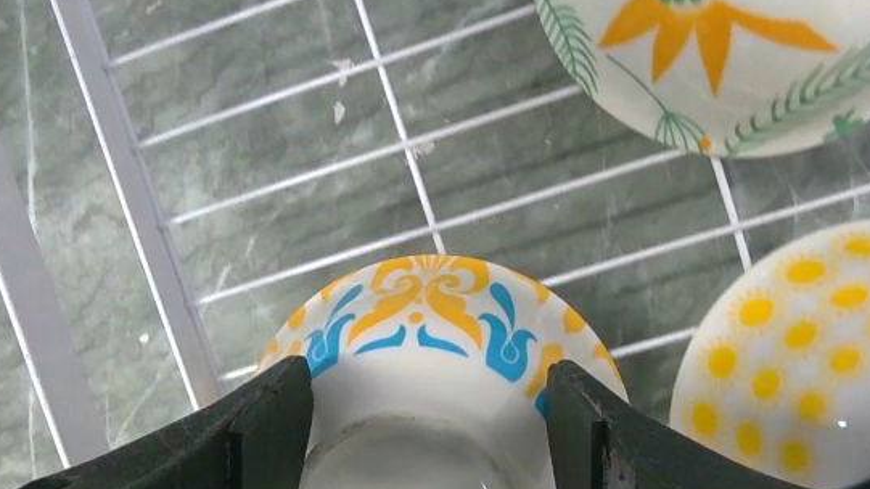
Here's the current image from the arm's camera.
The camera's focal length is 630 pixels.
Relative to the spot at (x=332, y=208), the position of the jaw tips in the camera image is lower.
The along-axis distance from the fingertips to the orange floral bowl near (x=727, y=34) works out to 5.4 cm.
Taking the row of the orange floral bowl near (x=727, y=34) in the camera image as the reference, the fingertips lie below it.
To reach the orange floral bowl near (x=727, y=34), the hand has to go right.
